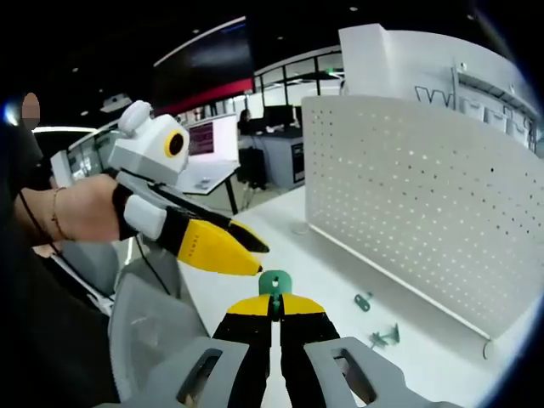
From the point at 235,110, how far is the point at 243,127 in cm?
313.6

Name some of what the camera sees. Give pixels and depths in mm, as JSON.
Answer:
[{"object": "small green hook", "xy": [274, 282], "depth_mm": 121}, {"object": "table", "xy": [297, 255], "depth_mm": 452}]

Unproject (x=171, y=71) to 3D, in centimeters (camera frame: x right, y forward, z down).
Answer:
(-47.1, 52.8, -62.9)

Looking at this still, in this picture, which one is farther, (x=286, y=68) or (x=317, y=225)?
(x=286, y=68)

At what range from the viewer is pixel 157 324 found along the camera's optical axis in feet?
0.682

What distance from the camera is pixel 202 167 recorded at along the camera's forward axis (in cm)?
79.4

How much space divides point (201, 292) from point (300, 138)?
234.4 centimetres

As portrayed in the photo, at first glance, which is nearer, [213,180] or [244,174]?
[213,180]

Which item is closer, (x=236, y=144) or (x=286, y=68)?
(x=236, y=144)

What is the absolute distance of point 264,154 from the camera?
2620 mm

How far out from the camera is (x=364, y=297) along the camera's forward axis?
1.039ft

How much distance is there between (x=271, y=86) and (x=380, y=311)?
17.687 ft

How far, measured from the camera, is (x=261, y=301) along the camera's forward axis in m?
0.094

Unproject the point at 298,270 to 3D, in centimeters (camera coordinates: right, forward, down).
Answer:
(5.6, 40.9, 14.3)

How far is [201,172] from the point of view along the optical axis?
76.5 centimetres

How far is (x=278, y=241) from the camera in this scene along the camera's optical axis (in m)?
0.505

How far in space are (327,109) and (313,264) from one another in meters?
0.361

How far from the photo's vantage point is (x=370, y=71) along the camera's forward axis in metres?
1.683
